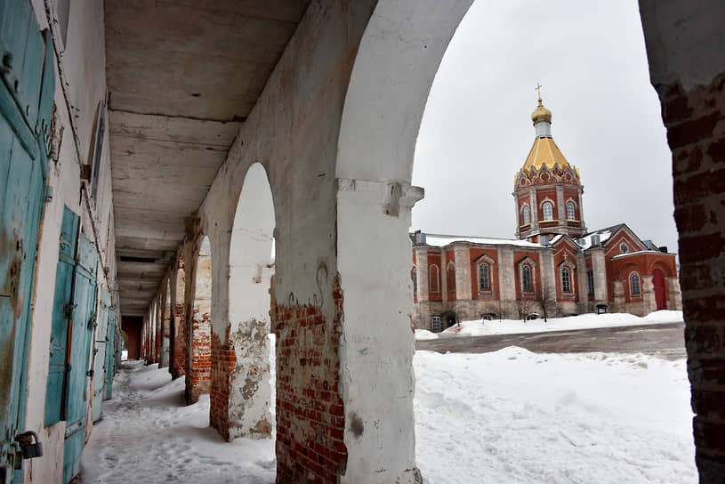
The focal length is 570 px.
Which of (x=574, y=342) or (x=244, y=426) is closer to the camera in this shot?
(x=244, y=426)

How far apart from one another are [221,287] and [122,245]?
7.90 m

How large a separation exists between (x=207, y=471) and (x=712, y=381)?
4660 millimetres

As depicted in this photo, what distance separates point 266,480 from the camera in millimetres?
4750

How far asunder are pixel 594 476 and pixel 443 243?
122 ft

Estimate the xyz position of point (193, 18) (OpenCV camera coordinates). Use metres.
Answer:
(-1.36, -1.80, 4.58)

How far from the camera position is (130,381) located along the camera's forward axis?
15.5 metres

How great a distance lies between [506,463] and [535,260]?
37.7 m

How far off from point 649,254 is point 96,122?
140 feet

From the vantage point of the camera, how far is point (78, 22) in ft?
10.5

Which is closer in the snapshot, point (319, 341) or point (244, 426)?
point (319, 341)

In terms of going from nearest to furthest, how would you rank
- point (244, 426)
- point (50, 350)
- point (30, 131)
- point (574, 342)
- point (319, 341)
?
point (30, 131) → point (50, 350) → point (319, 341) → point (244, 426) → point (574, 342)

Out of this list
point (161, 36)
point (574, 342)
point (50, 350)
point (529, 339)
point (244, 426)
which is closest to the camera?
point (50, 350)

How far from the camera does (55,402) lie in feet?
11.2

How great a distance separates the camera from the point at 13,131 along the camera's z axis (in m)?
1.62

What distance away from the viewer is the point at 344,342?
137 inches

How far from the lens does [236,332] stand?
273 inches

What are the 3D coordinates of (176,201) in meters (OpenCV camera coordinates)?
(-3.33, -0.73, 10.19)

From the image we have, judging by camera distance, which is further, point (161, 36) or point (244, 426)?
point (244, 426)

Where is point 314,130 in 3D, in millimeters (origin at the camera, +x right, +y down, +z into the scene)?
(-349, -811, 4129)

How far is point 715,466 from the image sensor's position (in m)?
1.41

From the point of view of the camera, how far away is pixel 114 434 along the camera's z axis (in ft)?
23.4

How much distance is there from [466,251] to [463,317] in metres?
4.57
